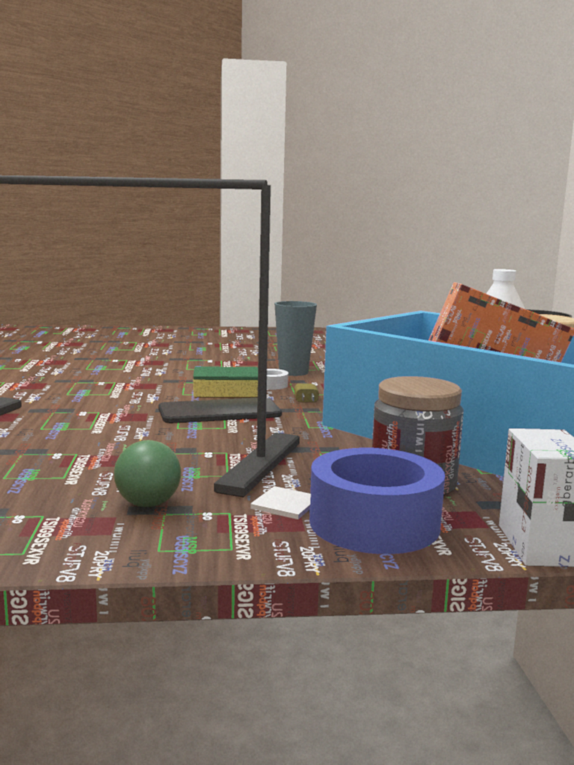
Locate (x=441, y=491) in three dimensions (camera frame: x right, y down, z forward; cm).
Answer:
(12.1, 8.6, 57.4)

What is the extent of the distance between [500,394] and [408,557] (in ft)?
0.76

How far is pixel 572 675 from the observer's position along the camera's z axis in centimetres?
152.9

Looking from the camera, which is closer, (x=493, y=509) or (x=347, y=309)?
(x=493, y=509)

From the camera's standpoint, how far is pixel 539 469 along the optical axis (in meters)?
0.52

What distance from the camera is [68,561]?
53.1cm

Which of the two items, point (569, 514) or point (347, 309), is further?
point (347, 309)

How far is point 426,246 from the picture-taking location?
12.276 feet

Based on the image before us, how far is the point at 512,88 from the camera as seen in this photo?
3.33m

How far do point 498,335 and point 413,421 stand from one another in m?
0.20

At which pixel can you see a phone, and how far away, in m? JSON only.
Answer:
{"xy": [214, 410], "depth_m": 0.894}

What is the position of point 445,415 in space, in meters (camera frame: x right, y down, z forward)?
(0.139, 0.029, 0.641)

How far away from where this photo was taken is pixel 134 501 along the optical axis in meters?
0.61

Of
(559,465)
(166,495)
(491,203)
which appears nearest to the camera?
(559,465)

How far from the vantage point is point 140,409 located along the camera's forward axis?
0.92 m

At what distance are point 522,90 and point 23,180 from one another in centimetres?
309.5

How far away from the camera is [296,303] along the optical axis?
3.756ft

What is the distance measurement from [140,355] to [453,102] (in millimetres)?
2830

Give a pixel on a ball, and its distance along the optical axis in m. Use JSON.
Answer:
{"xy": [147, 474], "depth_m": 0.599}
